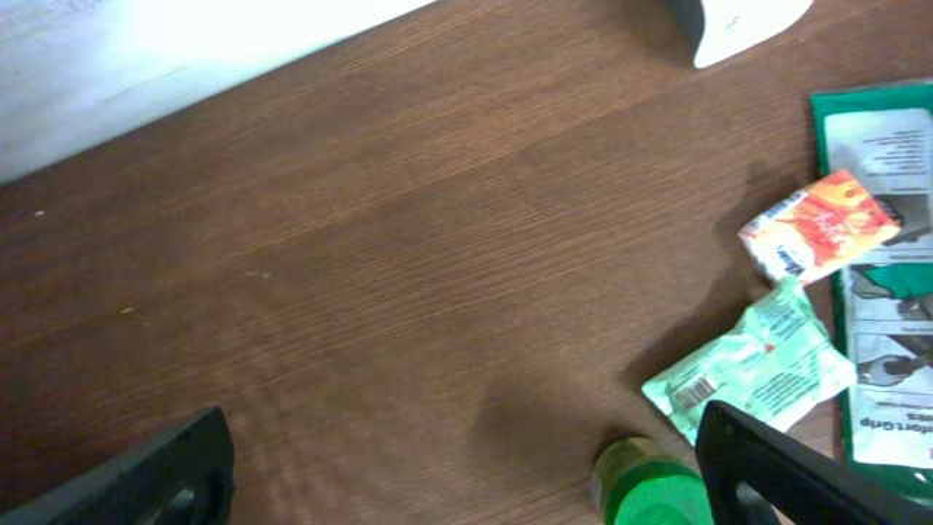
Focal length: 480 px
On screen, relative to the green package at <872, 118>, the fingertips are lower.
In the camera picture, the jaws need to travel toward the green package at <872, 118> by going up.
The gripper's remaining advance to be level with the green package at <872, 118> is 28.5 centimeters.
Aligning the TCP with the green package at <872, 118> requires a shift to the right.
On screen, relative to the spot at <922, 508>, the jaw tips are higher.
